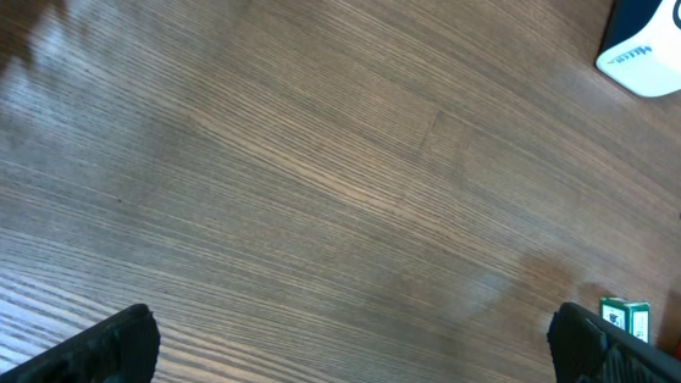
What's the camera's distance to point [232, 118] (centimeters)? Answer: 27.3cm
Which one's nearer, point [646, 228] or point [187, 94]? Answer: point [187, 94]
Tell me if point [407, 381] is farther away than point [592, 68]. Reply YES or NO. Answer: NO
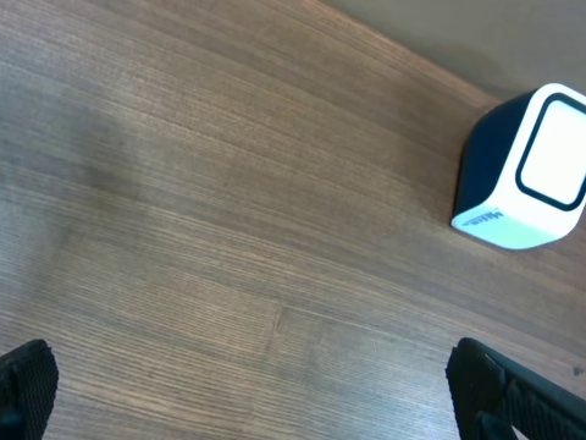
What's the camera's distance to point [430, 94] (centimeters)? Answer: 40.9cm
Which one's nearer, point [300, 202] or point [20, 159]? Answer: point [20, 159]
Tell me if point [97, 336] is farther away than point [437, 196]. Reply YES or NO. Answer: NO
